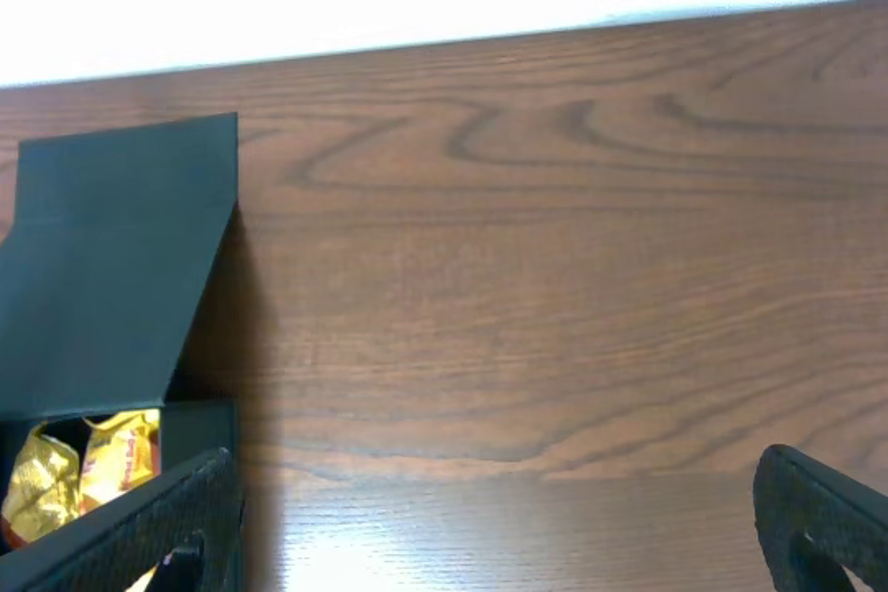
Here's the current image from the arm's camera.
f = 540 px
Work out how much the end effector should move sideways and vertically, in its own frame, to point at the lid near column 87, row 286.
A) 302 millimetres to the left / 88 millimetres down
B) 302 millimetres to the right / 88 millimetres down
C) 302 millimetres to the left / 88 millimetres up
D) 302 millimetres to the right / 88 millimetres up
A)
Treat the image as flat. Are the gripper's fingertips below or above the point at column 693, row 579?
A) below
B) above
B)
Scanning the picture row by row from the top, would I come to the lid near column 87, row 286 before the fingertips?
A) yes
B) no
A)
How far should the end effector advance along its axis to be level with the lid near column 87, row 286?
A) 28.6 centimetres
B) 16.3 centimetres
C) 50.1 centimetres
A)
